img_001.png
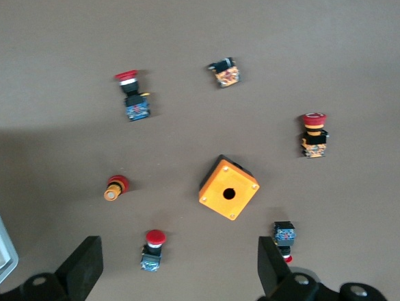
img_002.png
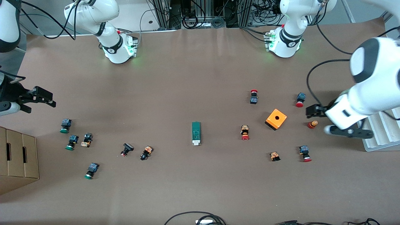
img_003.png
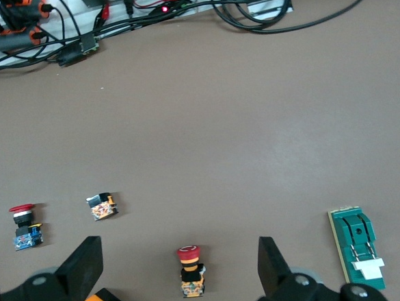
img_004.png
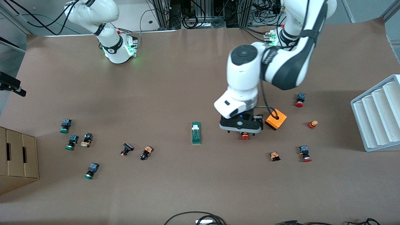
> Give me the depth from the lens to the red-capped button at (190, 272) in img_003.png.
41.9 cm
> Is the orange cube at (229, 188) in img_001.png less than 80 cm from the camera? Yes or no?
yes
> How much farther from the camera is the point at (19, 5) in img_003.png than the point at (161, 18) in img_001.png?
11.9 cm
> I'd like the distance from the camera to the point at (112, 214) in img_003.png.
47.8 cm
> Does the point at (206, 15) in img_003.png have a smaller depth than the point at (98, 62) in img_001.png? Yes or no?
no
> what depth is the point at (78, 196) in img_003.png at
49.5 cm
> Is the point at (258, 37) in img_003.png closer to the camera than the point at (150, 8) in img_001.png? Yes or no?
no
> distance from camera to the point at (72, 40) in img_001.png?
43.1 cm
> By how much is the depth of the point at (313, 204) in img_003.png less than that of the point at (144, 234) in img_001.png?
10.1 cm
